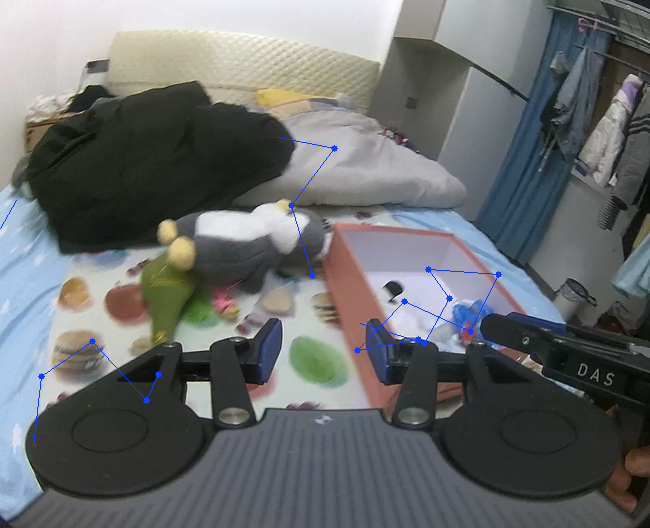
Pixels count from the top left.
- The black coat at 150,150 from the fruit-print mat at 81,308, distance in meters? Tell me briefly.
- approx 0.358 metres
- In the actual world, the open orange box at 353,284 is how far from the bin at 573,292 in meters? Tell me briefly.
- Somewhere around 2.007 metres.
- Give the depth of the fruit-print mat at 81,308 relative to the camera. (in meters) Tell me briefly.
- Looks like 0.386 metres.
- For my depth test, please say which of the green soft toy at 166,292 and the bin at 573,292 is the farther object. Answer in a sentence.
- The bin is farther.
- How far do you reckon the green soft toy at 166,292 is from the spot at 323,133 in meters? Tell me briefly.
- Estimated: 1.042 metres.
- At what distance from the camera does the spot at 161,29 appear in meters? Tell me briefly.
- About 1.289 metres from the camera.
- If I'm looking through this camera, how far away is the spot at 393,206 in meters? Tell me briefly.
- 1.014 metres or so.
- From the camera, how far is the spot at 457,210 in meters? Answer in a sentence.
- Its depth is about 2.332 metres.
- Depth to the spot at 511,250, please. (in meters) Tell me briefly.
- 2.174 metres, roughly.
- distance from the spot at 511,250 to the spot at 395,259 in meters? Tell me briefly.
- roughly 2.038 metres
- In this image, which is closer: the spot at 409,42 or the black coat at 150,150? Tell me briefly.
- The black coat at 150,150, by the look of it.
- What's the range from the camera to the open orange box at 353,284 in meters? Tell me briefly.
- Roughly 0.492 metres.
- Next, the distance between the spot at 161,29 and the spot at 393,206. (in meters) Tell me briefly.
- Around 1.783 metres, point to point.
